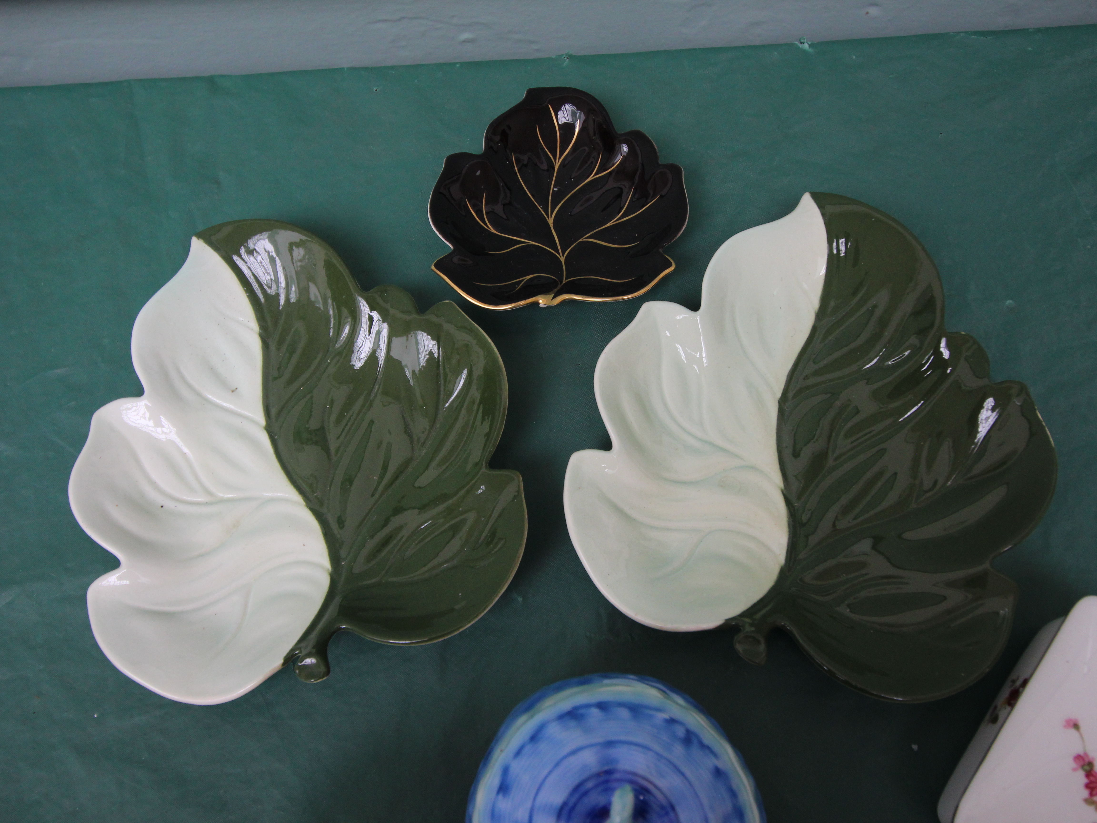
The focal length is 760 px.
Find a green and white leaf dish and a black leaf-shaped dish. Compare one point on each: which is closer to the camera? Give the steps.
Green and white leaf dish: at (814, 458), depth ≈ 34.3 cm
Black leaf-shaped dish: at (557, 206), depth ≈ 38.4 cm
Comparison: 34.3 < 38.4
Answer: green and white leaf dish
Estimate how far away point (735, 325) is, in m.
0.352
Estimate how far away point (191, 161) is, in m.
0.401
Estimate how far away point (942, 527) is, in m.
0.331
